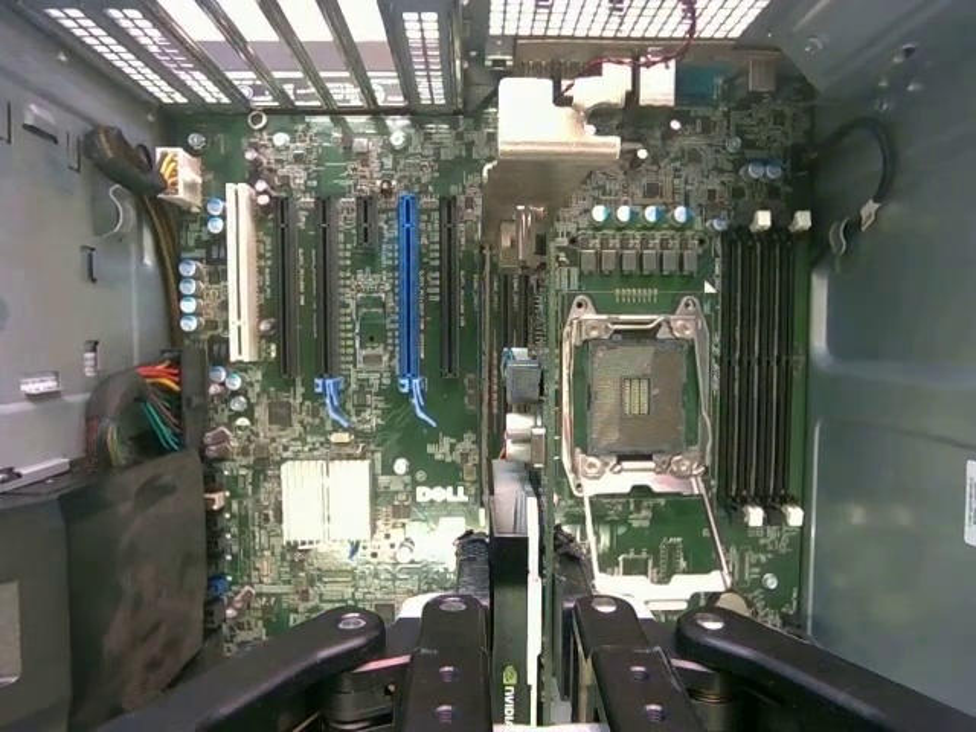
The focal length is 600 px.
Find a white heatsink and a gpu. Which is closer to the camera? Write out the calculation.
White heatsink: at (325, 502), depth ~ 30.3 cm
Gpu: at (511, 609), depth ~ 12.9 cm
Depths: 12.9 < 30.3
Closer to the camera: gpu
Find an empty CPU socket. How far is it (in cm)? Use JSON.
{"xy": [635, 391], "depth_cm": 30.8}
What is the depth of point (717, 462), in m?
0.312
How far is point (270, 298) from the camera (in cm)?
30.1
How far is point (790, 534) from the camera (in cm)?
31.6
